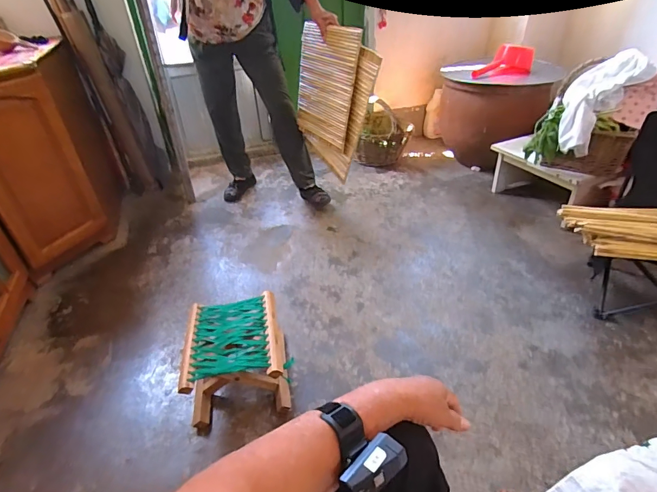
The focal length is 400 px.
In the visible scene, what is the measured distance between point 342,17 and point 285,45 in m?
0.654

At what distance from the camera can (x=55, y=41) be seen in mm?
1508

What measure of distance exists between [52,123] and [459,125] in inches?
67.08

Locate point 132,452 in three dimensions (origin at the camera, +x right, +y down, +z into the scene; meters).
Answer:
(-0.466, 0.491, 0.939)

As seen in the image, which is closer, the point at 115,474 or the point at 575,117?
the point at 115,474

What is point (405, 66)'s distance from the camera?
216.2cm

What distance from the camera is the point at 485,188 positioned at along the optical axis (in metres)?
1.863

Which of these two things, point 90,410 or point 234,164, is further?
point 234,164

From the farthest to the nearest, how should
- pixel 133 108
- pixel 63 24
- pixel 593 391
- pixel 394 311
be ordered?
pixel 133 108
pixel 63 24
pixel 394 311
pixel 593 391

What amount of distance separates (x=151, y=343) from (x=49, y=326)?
360 millimetres

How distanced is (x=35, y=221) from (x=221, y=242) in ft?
2.087

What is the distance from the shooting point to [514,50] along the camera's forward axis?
1810mm

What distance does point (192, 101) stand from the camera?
2091 mm

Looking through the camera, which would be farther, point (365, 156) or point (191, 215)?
point (365, 156)

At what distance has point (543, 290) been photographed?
1.311 m

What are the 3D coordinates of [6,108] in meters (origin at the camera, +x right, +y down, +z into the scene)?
(-1.006, -0.430, 1.244)

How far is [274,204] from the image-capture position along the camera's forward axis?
1870 mm

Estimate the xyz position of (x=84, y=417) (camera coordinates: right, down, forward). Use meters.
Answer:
(-0.642, 0.452, 1.042)

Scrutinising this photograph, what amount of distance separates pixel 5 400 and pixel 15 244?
20.54 inches

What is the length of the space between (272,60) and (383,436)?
1.504m

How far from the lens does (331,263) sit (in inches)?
58.39

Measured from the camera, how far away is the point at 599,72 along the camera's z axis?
4.400 ft

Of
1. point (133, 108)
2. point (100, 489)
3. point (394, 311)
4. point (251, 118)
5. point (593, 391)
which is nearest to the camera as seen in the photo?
point (100, 489)
